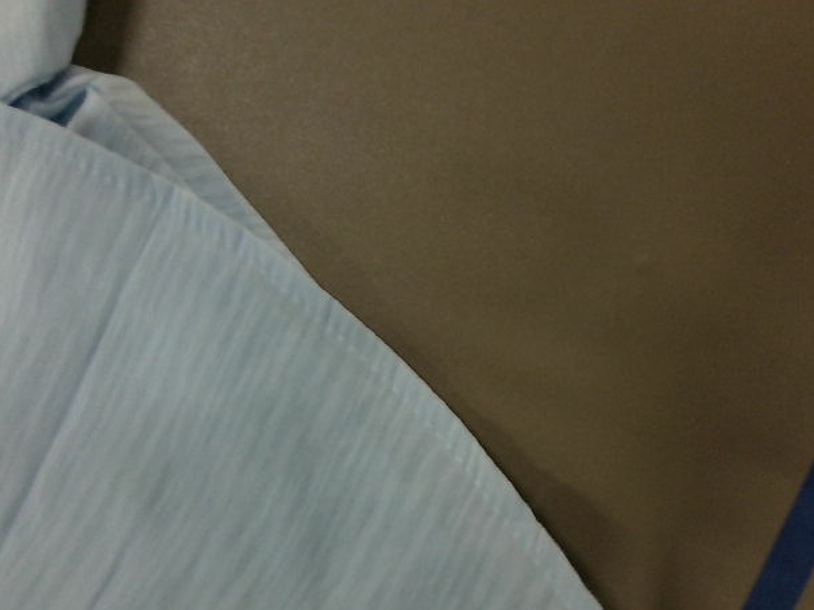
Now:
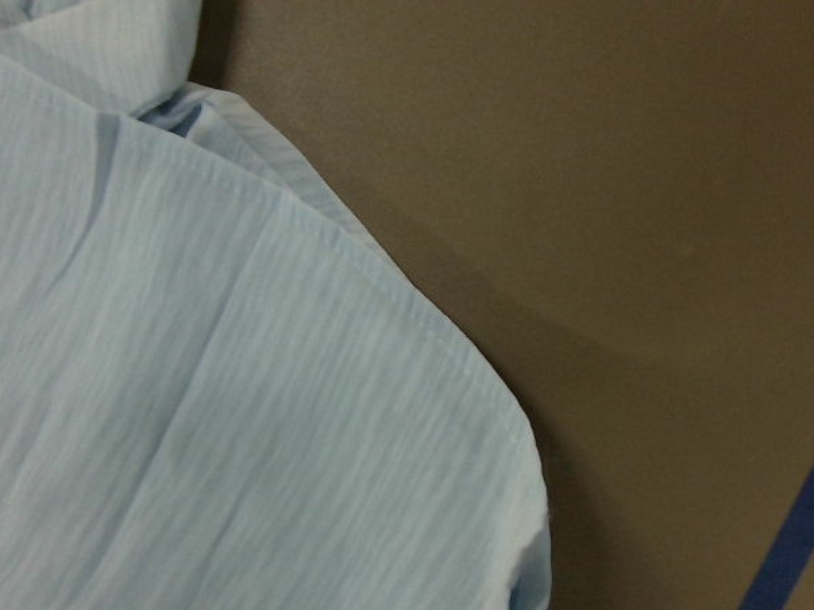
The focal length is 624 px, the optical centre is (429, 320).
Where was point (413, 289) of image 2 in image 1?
[331, 300]
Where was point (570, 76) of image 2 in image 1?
[504, 63]
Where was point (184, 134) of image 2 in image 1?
[65, 122]
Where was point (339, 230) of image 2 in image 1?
[243, 231]
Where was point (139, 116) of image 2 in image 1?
[11, 101]
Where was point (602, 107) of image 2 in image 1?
[539, 97]
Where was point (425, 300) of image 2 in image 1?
[342, 312]
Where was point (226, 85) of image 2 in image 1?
[119, 70]
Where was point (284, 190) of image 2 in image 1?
[178, 187]
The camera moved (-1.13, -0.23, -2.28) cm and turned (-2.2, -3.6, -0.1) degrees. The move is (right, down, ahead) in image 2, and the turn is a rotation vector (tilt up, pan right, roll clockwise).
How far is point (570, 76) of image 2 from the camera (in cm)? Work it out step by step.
In image 1: (504, 63)
Lens distortion: small
Without the rotation = (504, 63) rotated by (2.2, 3.6, 0.1) degrees = (546, 32)
Shift in y = 32 - 76 = -44 px
Pixels from centre = 32 - 320 = -288 px
Depth = (focal length * move down - pixels from centre * move ahead) / shift = (624 * (-0.23) - (-288) * (-2.28)) / (-44) = (-143.52 - 656.64) / (-44) = -800.16 / (-44) = 18.2 cm
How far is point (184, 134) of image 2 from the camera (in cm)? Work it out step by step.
In image 1: (65, 122)
Lens distortion: small
Without the rotation = (65, 122) rotated by (2.2, 3.6, 0.1) degrees = (112, 102)
Shift in x = 112 - 184 = -72 px
Pixels from centre = 112 - 429 = -317 px
Depth = (focal length * move right - pixels from centre * move ahead) / shift = (624 * (-1.13) - (-317) * (-2.28)) / (-72) = (-705.12 - 722.76) / (-72) = -1427.88 / (-72) = 19.8 cm
